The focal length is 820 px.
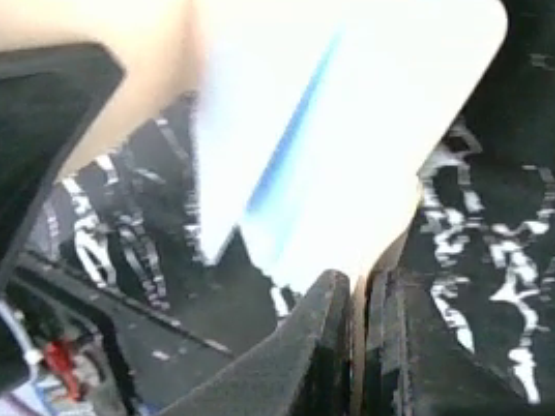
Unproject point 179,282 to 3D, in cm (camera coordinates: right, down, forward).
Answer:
(-3.8, 2.9, 33.2)

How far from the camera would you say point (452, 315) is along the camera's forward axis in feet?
0.707

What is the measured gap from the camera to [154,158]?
0.301 meters

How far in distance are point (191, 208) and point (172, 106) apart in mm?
39

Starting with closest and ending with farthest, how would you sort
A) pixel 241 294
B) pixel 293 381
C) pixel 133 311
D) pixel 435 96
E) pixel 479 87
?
pixel 293 381
pixel 435 96
pixel 479 87
pixel 241 294
pixel 133 311

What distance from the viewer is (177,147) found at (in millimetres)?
286

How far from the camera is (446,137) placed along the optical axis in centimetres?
18.9

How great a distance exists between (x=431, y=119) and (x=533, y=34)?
0.028m

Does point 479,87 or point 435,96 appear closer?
point 435,96

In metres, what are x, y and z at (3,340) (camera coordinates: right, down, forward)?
(-0.145, 0.071, 0.467)

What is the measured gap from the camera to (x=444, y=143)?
0.190 metres

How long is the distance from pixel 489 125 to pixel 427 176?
27mm

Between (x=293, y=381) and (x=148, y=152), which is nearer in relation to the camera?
(x=293, y=381)

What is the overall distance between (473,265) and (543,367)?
0.102 feet

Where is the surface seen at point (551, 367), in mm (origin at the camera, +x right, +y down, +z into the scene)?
(68, 40, 195)

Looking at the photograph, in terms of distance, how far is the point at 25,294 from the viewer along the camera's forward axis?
46.3cm

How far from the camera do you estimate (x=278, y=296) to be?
27.9cm

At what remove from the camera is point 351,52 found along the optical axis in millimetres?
158

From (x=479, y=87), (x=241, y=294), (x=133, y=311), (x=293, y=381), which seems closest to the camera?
(x=293, y=381)

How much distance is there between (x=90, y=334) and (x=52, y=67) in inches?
9.91

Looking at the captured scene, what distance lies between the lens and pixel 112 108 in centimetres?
21.4

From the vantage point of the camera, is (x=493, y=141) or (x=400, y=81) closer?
(x=400, y=81)

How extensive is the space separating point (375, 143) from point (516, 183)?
38 mm
